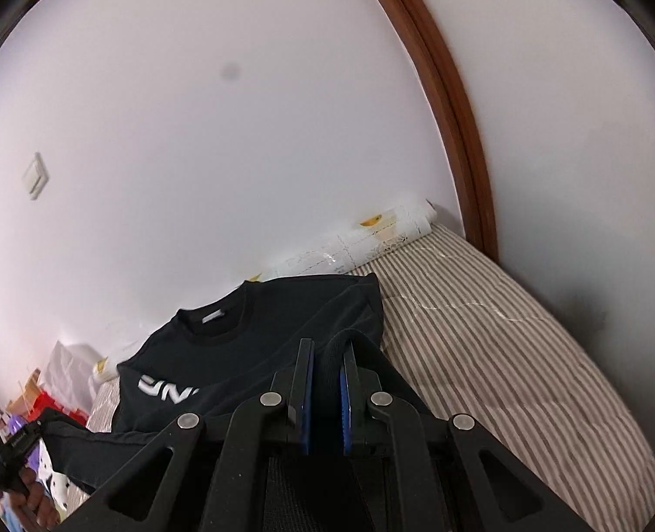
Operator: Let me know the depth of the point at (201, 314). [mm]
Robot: Depth: 435 mm.
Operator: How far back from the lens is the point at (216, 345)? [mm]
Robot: Its depth is about 400 mm.
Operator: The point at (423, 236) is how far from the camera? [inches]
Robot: It's roughly 16.8 in from the lens.
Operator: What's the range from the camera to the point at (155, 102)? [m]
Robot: The depth is 0.314 m.
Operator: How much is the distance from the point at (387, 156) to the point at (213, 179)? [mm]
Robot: Somewhere around 287 mm.
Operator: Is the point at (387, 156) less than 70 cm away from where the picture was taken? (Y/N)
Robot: Y
